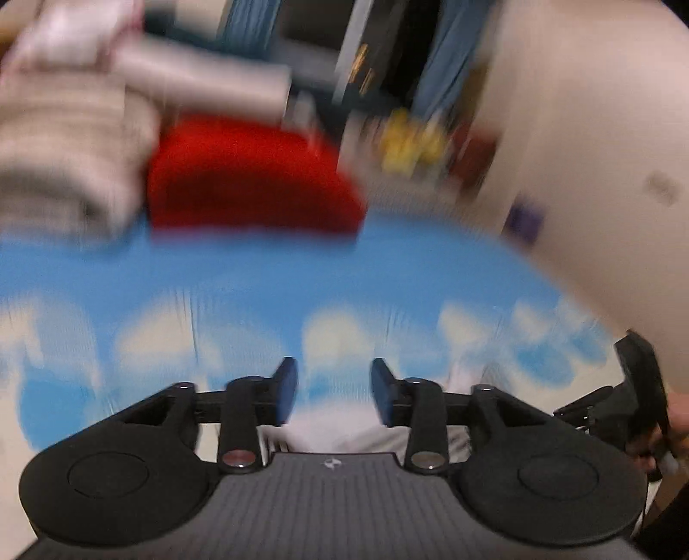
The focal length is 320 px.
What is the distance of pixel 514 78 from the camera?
1253 millimetres

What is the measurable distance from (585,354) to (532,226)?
94.2cm

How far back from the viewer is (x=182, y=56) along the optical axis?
551mm

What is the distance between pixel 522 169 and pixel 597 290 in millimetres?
763

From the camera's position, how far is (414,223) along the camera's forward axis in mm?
1164

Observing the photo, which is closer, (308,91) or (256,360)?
(256,360)

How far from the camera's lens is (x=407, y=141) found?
143.5 centimetres

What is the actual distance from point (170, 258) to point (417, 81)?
6.554 ft

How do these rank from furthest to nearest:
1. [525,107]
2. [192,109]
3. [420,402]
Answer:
[525,107] > [192,109] > [420,402]

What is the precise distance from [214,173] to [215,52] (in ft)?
1.24

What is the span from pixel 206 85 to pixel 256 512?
2.619 feet

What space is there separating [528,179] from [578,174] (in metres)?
0.31

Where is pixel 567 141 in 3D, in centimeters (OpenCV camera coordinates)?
(117.6, -75.2, 118.9)

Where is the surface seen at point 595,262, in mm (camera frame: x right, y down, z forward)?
(1234, -129, 1157)

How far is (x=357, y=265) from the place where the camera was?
76.9 centimetres

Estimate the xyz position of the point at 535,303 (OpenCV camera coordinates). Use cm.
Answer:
(62.6, 4.4, 87.3)

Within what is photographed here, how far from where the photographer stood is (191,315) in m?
0.47

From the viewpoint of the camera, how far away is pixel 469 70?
5.450 feet

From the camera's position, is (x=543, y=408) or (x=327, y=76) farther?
(x=327, y=76)

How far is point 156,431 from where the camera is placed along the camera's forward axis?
0.204 ft

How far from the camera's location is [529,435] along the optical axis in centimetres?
6.1

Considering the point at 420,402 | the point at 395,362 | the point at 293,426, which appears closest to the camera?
the point at 420,402

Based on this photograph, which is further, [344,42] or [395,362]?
[344,42]
